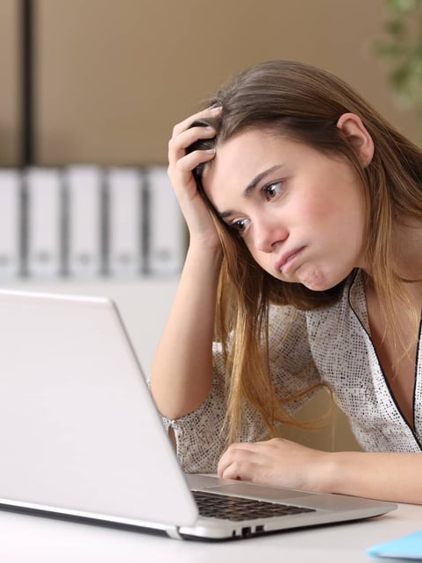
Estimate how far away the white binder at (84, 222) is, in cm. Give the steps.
Edge pixels: (84, 166), (84, 279)
Real span ≈ 27.7 cm
Span in pixels = 279 - 166 = 113 px
Focal length ≈ 2200 px
Depth = focal length · real span / span in pixels = 2200 · 27.7 / 113 = 539.3 cm
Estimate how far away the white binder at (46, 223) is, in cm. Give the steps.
Edge pixels: (44, 168), (43, 279)
Real span ≈ 27.0 cm
Span in pixels = √((44 - 43)² + (279 - 168)²) = 111 px
Depth = focal length · real span / span in pixels = 2200 · 27.0 / 111 = 535.1 cm
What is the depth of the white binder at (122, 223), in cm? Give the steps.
Edge pixels: (124, 168), (125, 278)
Real span ≈ 27.3 cm
Span in pixels = √((125 - 124)² + (278 - 168)²) = 110 px
Depth = focal length · real span / span in pixels = 2200 · 27.3 / 110 = 546.0 cm
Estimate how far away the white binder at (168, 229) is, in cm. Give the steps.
Edge pixels: (164, 167), (165, 278)
Real span ≈ 27.4 cm
Span in pixels = √((165 - 164)² + (278 - 167)²) = 111 px
Depth = focal length · real span / span in pixels = 2200 · 27.4 / 111 = 543.1 cm
